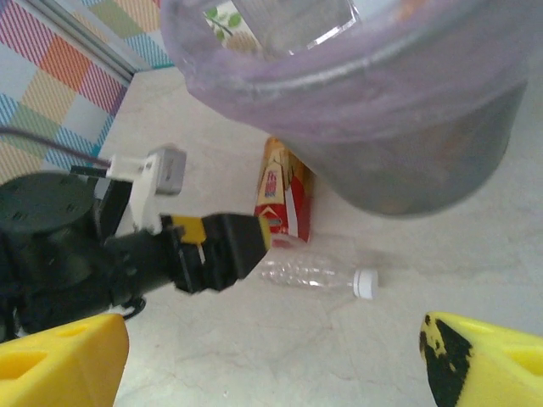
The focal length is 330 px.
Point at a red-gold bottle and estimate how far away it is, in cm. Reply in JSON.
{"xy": [284, 191], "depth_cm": 40.3}
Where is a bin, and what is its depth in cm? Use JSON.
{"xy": [365, 110], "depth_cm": 16.8}
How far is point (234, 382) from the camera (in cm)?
41.4
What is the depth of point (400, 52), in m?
0.141
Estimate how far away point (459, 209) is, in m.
0.359
